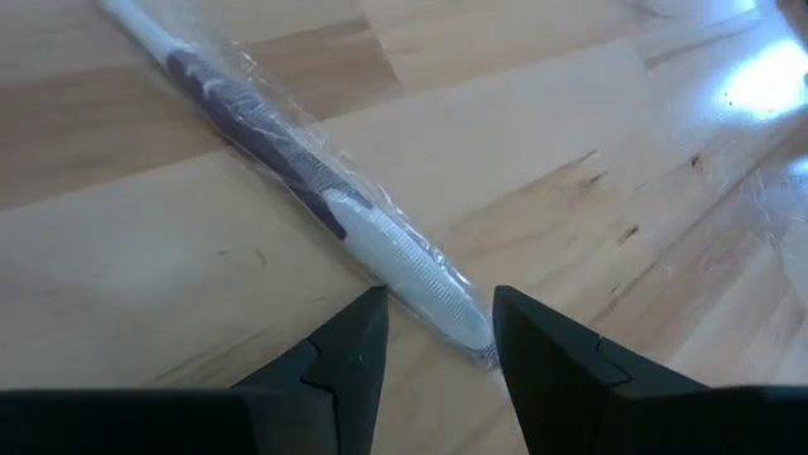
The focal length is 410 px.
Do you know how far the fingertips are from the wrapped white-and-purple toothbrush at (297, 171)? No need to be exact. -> Approx. 5 centimeters
